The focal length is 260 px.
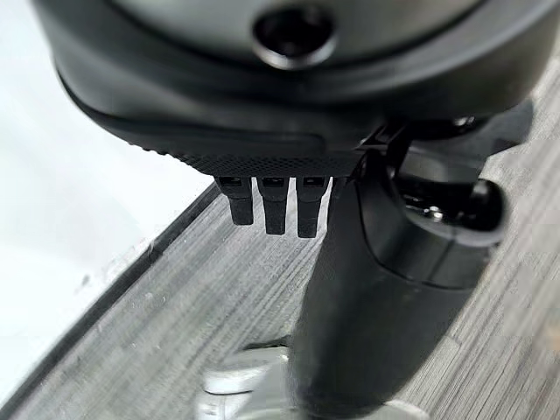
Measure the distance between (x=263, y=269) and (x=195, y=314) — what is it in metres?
0.15

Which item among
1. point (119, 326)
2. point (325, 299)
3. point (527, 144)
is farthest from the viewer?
point (527, 144)

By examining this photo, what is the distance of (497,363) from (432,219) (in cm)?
76.2

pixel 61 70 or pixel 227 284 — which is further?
pixel 227 284

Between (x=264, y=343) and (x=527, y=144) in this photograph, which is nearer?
(x=264, y=343)

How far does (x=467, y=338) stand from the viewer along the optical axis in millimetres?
593

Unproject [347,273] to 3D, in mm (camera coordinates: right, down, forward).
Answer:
(14, 13, 66)

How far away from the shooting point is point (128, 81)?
48 mm

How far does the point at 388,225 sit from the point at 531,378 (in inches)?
33.21

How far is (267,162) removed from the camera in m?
0.08

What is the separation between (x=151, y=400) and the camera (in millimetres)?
477

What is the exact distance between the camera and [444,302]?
6.0 centimetres

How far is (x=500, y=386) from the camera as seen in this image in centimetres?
58.6

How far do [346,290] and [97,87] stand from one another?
2.72 inches

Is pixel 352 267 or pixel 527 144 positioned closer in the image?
pixel 352 267

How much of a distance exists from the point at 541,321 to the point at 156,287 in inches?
34.46

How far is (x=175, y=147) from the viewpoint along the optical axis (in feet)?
0.21

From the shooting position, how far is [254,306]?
53.4 cm

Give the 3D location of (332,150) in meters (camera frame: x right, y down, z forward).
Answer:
(0.009, -0.016, 0.061)

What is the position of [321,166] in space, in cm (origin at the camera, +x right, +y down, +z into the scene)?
(0.8, -1.5, 7.5)

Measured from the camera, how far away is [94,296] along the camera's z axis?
479 millimetres

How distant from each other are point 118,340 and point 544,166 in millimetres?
1104

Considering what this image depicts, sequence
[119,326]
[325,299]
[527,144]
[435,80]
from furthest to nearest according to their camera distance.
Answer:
[527,144], [119,326], [325,299], [435,80]
